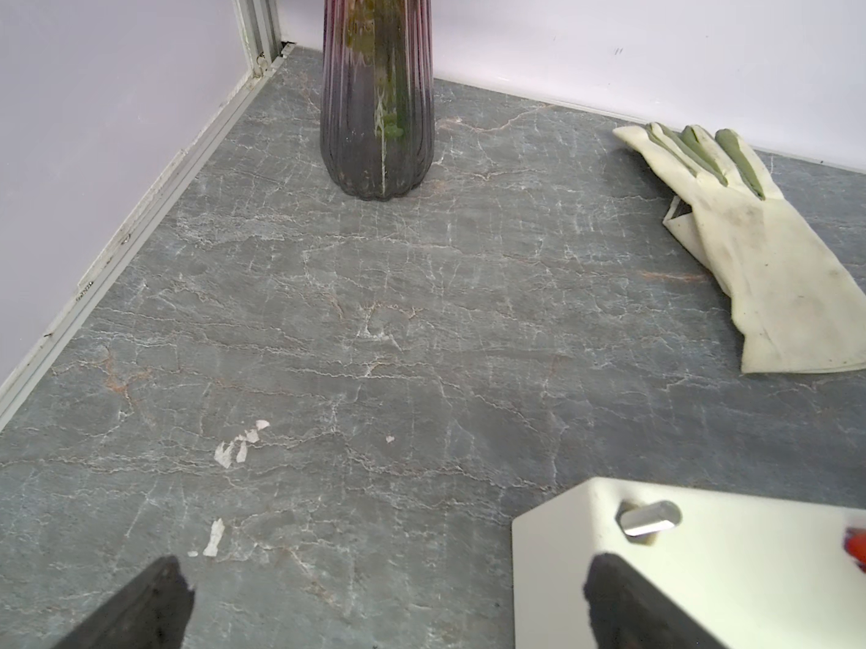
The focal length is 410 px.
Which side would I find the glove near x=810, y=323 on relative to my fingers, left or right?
right
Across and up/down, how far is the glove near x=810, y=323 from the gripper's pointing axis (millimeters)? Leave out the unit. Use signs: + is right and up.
(328, -37)
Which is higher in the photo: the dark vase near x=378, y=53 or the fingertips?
the dark vase near x=378, y=53
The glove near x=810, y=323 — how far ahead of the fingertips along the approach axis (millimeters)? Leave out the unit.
223
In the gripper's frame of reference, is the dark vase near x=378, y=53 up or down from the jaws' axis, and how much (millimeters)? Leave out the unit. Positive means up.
131
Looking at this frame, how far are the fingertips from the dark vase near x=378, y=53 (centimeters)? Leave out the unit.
31.7
